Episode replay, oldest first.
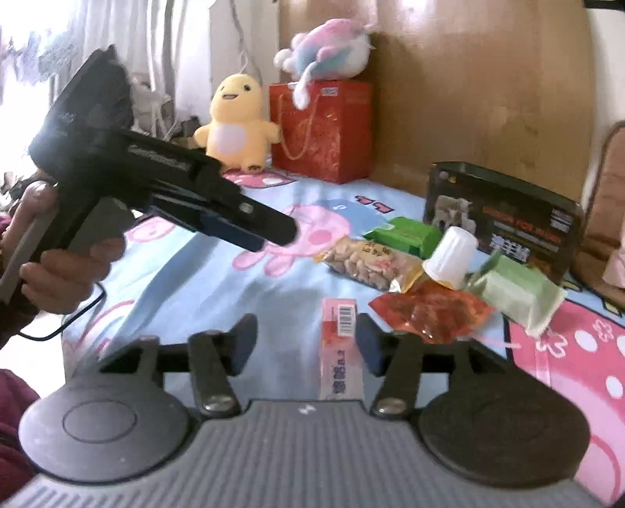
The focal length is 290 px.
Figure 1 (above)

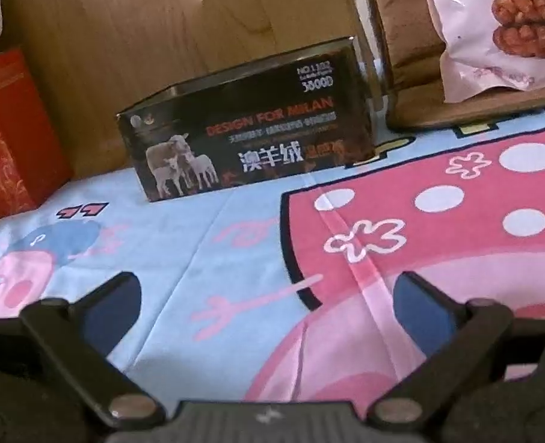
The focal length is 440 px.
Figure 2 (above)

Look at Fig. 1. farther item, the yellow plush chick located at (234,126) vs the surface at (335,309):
The yellow plush chick located at (234,126).
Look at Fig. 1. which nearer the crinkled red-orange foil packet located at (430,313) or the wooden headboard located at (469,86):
The crinkled red-orange foil packet.
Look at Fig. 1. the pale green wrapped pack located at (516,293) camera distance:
19 centimetres.
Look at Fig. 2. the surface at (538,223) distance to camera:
19 centimetres.
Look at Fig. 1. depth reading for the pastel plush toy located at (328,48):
41 centimetres.
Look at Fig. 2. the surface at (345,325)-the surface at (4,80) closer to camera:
The surface at (345,325).
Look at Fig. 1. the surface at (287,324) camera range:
20 centimetres.
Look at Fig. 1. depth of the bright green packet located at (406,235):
29 centimetres.
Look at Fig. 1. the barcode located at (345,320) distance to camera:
18 centimetres.
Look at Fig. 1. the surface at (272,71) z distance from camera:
74 centimetres.
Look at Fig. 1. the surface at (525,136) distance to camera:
32 centimetres.
